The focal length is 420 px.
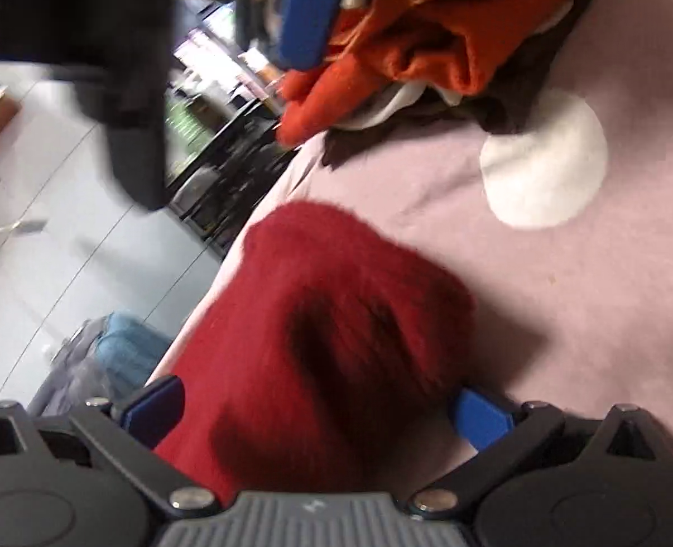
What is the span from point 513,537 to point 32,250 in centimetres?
159.7

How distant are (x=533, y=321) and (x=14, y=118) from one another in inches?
64.57

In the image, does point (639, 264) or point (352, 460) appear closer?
point (639, 264)

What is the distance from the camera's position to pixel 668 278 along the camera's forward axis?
0.277ft

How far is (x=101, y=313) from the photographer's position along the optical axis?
1.330 metres

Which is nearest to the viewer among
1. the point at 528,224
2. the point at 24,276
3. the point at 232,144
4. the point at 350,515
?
the point at 350,515

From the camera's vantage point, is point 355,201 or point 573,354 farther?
point 355,201

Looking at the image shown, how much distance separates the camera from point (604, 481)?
2.29 inches

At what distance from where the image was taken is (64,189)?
3.990ft

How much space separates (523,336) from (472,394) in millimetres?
26

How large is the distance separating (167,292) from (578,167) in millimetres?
1453

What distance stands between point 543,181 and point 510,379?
0.074 metres

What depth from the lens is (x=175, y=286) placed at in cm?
141.4

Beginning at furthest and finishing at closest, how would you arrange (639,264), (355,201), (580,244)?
1. (355,201)
2. (580,244)
3. (639,264)

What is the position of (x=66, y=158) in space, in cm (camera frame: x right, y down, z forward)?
(-92.6, -40.8, 119.9)

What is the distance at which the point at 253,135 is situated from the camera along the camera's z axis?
0.952 meters

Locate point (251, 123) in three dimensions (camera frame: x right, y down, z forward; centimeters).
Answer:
(-20.1, -36.1, 95.1)

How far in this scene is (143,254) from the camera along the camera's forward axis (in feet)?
4.457

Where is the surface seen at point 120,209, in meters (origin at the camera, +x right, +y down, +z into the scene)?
(-0.742, -0.226, 1.305)

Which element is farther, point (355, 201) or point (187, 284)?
point (187, 284)

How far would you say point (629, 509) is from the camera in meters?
0.050

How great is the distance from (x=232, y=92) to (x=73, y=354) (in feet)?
2.513

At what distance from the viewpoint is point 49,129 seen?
1152mm
